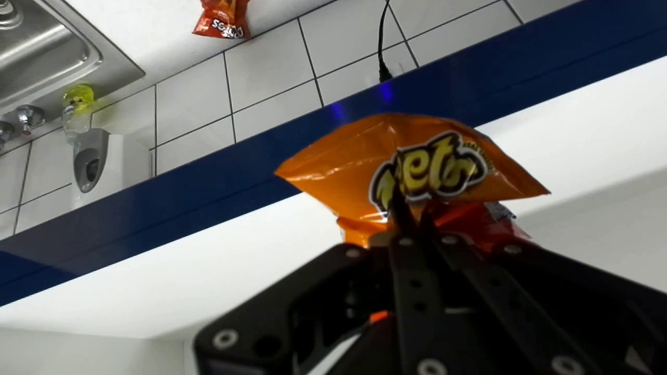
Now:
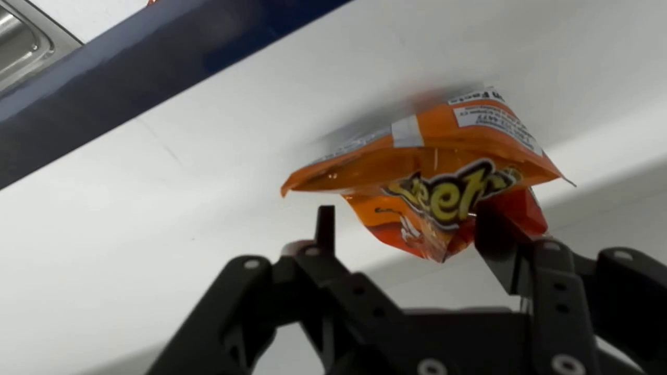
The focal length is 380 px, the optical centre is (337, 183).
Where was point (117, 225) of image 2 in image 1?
[276, 231]
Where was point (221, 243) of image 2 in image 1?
[319, 241]
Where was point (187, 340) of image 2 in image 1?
on the gripper
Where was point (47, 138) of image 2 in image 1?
[261, 188]
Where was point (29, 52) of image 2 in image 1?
[80, 61]
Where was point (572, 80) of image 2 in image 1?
[523, 164]
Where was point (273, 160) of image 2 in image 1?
hidden
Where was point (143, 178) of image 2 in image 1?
[305, 209]
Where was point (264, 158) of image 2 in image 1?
hidden
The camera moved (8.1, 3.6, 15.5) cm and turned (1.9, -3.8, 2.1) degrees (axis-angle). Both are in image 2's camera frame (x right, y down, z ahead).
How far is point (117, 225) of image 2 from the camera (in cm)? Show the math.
In image 1: (276, 231)
Lens distortion: small
Without the rotation = (276, 231) rotated by (-1.9, 3.8, -2.1) degrees = (303, 245)
Disparity in x = 303 - 117 = 186 px
Pixels from centre = 303 - 337 = -34 px
Depth = (focal length * move right - pixels from centre * move ahead) / disparity = (380 * 8.1 - (-34) * 15.5) / 186 = (3078 - (-527)) / 186 = 3605 / 186 = 19.4 cm
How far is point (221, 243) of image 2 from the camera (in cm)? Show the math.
In image 1: (319, 241)
Lens distortion: small
Without the rotation = (319, 241) rotated by (-1.9, 3.8, -2.1) degrees = (347, 254)
Disparity in x = 347 - 221 = 126 px
Pixels from centre = 347 - 337 = 10 px
Depth = (focal length * move right - pixels from centre * move ahead) / disparity = (380 * 8.1 - 10 * 15.5) / 126 = (3078 - 155) / 126 = 2923 / 126 = 23.2 cm
